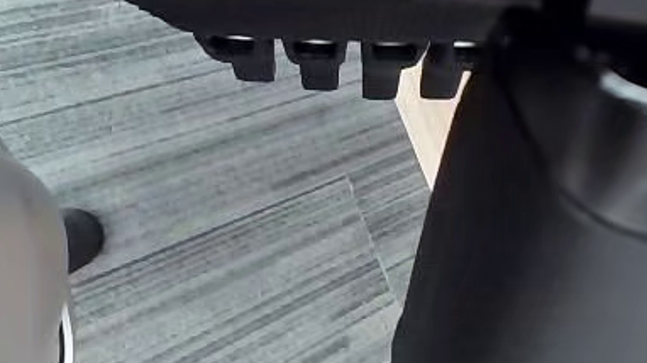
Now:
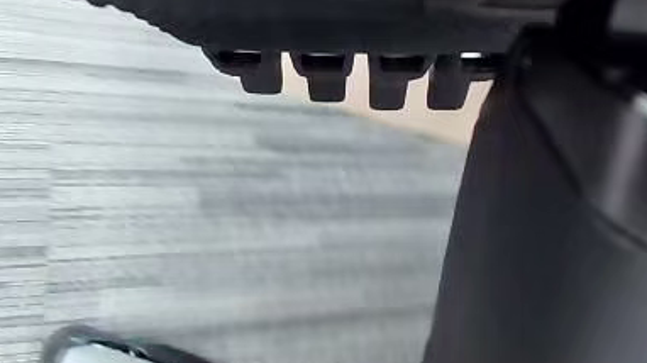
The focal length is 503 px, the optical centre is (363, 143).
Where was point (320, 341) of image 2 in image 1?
[188, 175]
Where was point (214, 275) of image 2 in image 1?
[44, 140]
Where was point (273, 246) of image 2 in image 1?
[104, 95]
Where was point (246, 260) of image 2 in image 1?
[77, 116]
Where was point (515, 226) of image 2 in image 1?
on the gripper
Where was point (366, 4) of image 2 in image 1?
on the gripper
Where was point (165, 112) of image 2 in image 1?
out of view
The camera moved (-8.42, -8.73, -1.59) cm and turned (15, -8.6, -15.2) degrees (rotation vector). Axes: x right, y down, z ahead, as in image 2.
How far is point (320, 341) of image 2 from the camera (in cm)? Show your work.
In image 1: (188, 175)
Lens distortion: small
Without the rotation = (188, 175) rotated by (-15, 8.6, 15.2) degrees = (244, 269)
Disparity in x = 244 - 320 = -76 px
Pixels from centre = 244 - 363 = -119 px
Depth = (focal length * move right - pixels from centre * move ahead) / disparity = (503 * (-8.42) - (-119) * (-1.59)) / (-76) = (-4235.26 - 189.21) / (-76) = -4424.47 / (-76) = 58.2 cm
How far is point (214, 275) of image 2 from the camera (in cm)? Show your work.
In image 1: (44, 140)
Lens distortion: small
Without the rotation = (44, 140) rotated by (-15, 8.6, 15.2) degrees = (132, 198)
Disparity in x = 132 - 214 = -82 px
Pixels from centre = 132 - 363 = -231 px
Depth = (focal length * move right - pixels from centre * move ahead) / disparity = (503 * (-8.42) - (-231) * (-1.59)) / (-82) = (-4235.26 - 367.29) / (-82) = -4602.55 / (-82) = 56.1 cm
